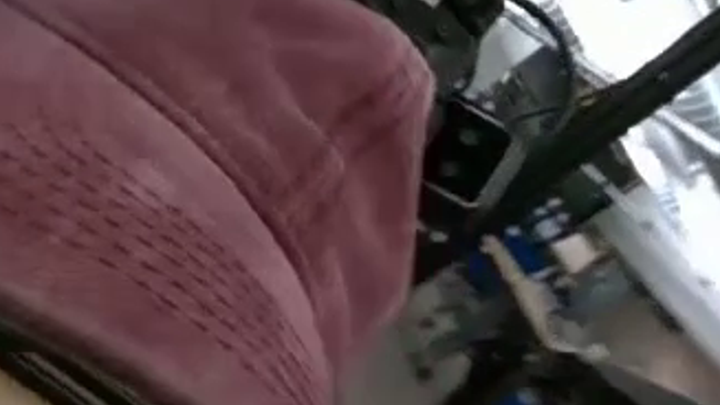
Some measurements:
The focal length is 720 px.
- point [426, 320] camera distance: 5.56 meters
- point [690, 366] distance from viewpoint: 5.15 meters
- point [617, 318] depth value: 5.37 meters
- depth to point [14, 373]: 0.73 meters
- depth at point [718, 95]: 4.29 meters
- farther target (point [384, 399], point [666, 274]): point [666, 274]
